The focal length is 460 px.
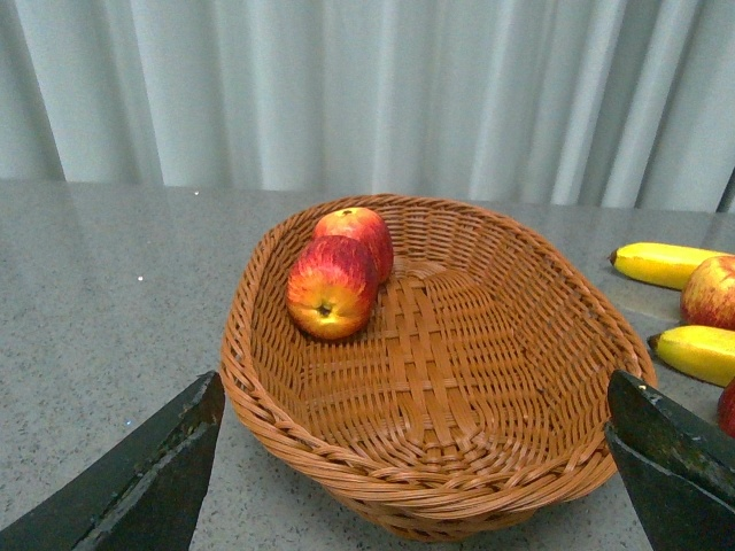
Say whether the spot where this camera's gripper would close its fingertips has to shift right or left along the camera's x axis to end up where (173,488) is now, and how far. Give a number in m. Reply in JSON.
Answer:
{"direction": "left", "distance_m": 0.042}

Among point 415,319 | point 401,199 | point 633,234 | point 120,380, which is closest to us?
point 120,380

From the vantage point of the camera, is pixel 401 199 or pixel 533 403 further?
pixel 401 199

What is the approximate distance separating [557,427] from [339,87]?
0.53 m

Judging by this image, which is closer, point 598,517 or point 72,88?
point 598,517

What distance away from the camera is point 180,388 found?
0.31m

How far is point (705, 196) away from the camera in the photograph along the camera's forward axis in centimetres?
64.1

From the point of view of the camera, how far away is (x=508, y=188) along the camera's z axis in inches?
26.54

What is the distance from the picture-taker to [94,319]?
0.37m

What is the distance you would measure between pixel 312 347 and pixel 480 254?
7.21 inches

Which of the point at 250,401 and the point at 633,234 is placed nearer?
the point at 250,401

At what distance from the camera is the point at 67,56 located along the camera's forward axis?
0.60m

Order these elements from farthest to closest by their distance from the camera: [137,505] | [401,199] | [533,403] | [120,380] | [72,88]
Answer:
[72,88]
[401,199]
[120,380]
[533,403]
[137,505]

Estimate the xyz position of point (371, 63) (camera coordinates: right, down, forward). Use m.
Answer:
(0.006, -0.281, 0.585)

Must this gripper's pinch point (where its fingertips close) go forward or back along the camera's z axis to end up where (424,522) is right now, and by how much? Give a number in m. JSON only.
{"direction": "forward", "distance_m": 0.093}

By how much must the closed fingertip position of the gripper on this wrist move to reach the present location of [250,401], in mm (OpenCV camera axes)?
(-61, 32, 105)

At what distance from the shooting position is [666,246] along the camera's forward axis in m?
0.45

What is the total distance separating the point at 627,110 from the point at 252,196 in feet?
1.72

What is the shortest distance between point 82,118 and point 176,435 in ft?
2.36

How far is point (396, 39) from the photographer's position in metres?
0.56

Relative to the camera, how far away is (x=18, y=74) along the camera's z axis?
24.64 inches

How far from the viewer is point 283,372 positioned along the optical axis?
0.921 ft

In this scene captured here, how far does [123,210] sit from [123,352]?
0.31 m

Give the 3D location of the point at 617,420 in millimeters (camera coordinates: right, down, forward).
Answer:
(52, 28, 94)

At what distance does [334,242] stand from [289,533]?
18.5 centimetres

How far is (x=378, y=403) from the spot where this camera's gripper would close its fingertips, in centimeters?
18.9

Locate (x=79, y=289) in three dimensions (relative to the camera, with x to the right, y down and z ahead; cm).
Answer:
(-26.1, 0.7, 41.3)
